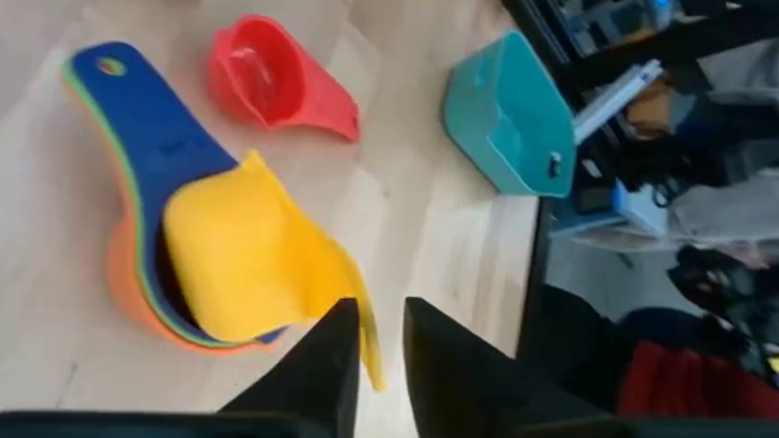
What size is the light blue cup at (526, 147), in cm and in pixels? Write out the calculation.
Actual size ~ 16.4 cm
Endpoints: (469, 58), (558, 197)
Apparent size = sqrt((558 - 469)**2 + (197 - 58)**2) = 165 px
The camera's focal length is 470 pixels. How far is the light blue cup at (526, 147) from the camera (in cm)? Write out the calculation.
Distance = focal length * actual size / apparent size = 470 * 16.4 / 165 = 46.7 cm
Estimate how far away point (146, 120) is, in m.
0.194
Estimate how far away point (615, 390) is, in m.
0.791
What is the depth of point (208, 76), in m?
0.262
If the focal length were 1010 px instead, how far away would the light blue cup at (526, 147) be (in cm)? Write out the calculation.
Distance = focal length * actual size / apparent size = 1010 * 16.4 / 165 = 100.4 cm
